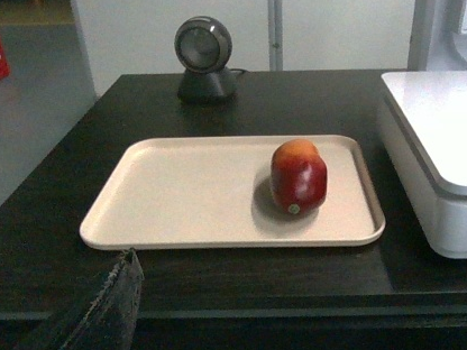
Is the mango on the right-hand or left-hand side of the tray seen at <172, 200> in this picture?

right

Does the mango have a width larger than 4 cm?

yes

